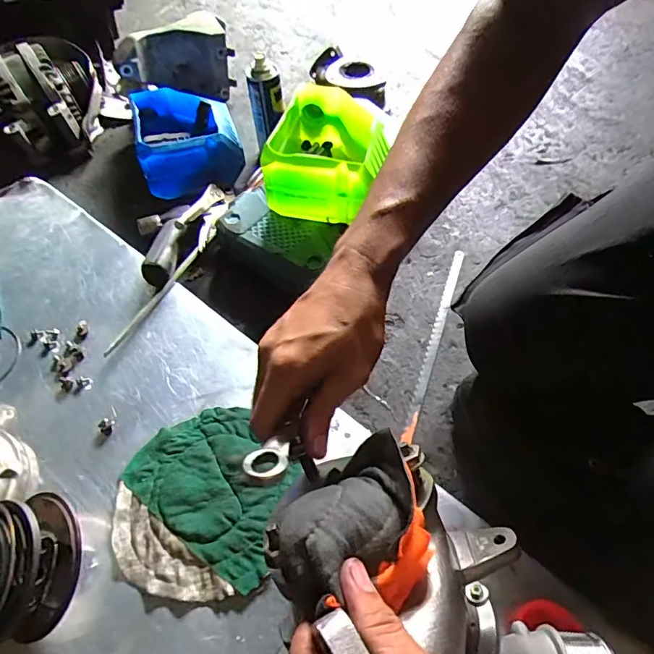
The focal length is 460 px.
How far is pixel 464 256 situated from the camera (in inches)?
25.80

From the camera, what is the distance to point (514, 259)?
434 millimetres

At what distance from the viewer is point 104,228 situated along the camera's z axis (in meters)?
0.650

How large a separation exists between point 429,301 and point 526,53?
34.2 cm

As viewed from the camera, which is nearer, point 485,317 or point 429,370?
point 485,317

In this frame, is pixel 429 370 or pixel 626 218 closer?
pixel 626 218

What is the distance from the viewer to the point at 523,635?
11.70 inches

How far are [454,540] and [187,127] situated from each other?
75.8 cm

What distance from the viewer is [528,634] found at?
0.978 feet

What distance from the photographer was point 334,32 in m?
1.066

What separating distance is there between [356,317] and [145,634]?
0.326 metres

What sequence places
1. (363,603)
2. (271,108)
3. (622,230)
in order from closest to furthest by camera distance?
1. (363,603)
2. (622,230)
3. (271,108)

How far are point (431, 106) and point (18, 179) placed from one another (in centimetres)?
64.3

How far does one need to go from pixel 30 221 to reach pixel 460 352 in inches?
24.62

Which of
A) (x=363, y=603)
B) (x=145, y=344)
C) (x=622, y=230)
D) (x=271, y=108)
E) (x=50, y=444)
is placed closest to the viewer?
(x=363, y=603)

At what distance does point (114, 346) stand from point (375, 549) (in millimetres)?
412

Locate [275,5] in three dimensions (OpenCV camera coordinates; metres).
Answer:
(-0.126, -0.794, 1.136)

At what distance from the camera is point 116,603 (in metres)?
0.404

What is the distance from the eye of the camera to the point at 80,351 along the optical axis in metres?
0.540

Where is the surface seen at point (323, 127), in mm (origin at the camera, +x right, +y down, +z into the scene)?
(-5, -297, 687)

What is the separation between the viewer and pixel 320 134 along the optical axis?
27.32 inches

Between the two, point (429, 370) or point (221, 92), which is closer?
point (429, 370)

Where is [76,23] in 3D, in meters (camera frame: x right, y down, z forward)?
(-0.468, -0.566, 0.859)
